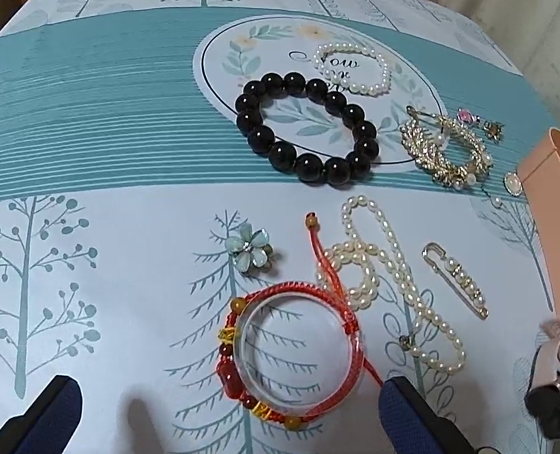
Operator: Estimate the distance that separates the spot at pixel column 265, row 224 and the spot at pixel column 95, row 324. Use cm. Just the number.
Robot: 9.3
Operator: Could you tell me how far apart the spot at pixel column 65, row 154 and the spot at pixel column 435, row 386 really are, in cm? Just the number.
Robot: 23.6
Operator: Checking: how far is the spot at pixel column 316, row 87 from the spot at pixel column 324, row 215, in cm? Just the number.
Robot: 9.7
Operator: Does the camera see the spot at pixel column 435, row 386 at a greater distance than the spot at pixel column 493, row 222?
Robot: No.
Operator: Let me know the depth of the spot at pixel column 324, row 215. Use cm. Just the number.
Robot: 18.4
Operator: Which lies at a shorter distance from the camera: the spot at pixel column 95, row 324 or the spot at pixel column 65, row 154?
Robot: spot at pixel column 95, row 324
